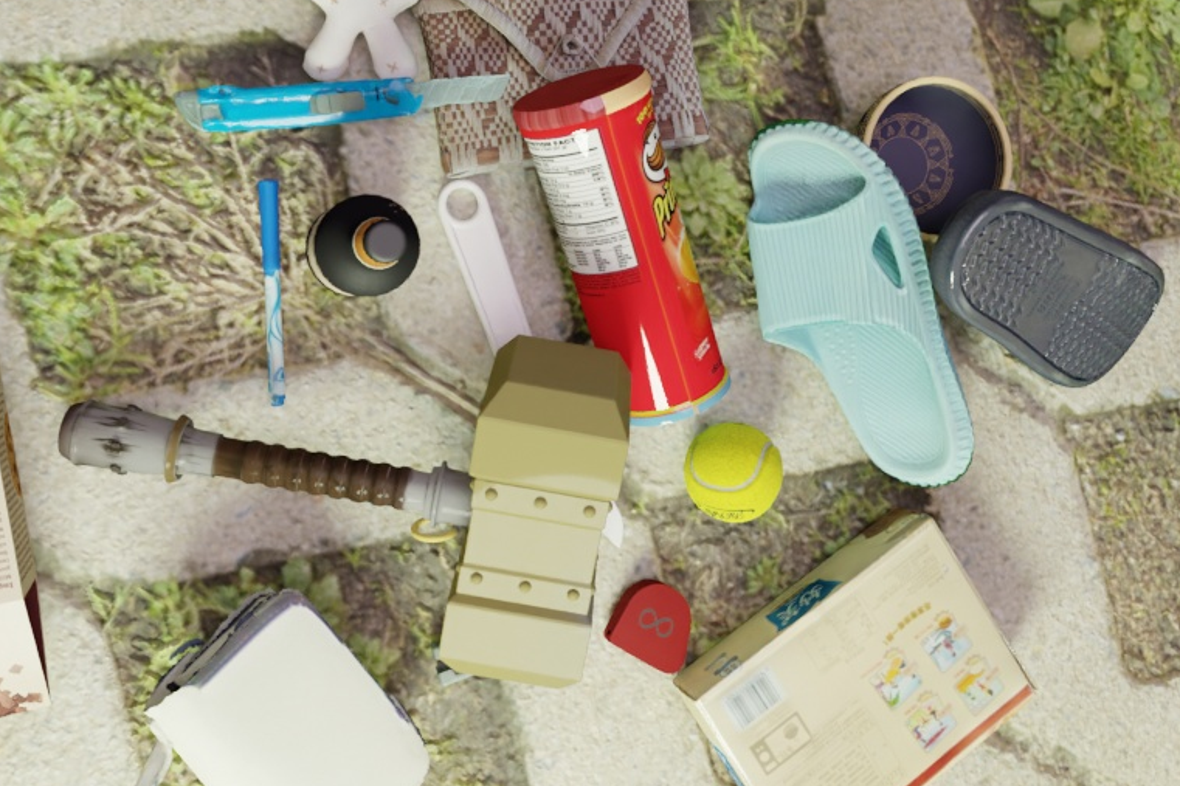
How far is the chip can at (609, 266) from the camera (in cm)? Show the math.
Edge pixels: (575, 74), (666, 421)
Actual span across the line of sight ~ 22.5 cm
Span in pixels = sqrt((666 - 575)**2 + (421 - 74)**2) = 359 px
Focal length ~ 1420 px
Distance from the camera = focal length * actual span / span in pixels = 1420 * 22.5 / 359 = 89.0 cm
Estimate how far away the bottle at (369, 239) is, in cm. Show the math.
Edge pixels: (306, 245), (420, 245)
Actual span across the line of sight ~ 6.5 cm
Span in pixels = 420 - 306 = 114 px
Distance from the camera = focal length * actual span / span in pixels = 1420 * 6.5 / 114 = 81.0 cm
